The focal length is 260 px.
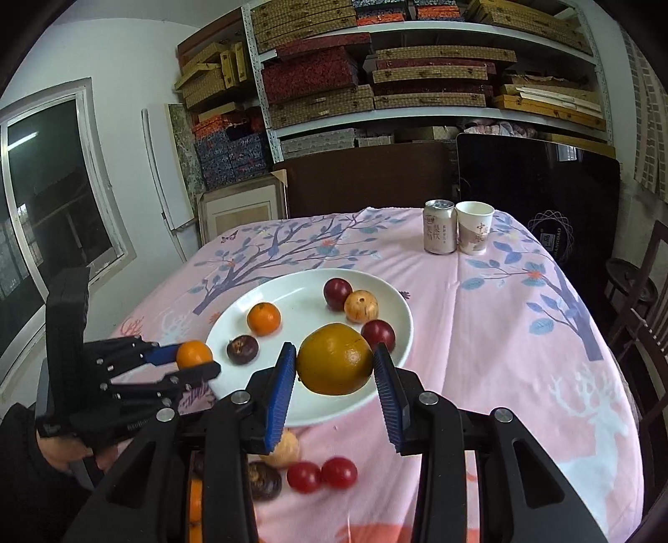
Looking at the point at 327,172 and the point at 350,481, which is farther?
the point at 327,172

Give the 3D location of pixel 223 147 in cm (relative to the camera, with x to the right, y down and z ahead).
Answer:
(-71.0, -86.6, 134.6)

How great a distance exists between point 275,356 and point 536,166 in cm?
123.8

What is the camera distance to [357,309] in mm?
317

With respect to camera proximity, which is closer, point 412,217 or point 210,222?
point 412,217

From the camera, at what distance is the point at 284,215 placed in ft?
4.239

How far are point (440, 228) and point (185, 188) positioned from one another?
1.598 metres

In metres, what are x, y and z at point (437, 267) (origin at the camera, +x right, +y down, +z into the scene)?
(0.174, -0.030, 0.417)

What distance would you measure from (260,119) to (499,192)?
140.4 cm

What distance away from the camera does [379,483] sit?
16.3cm

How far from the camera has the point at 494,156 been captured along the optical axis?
0.849 meters

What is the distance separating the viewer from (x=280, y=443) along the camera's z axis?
0.616ft

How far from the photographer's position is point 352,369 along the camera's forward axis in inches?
4.47

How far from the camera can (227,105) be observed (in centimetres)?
124.6

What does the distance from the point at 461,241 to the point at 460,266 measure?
0.062 m

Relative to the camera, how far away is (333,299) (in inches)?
13.61

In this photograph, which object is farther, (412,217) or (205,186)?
(205,186)

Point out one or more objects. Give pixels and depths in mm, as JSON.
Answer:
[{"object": "drink can", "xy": [439, 232], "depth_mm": 425}]
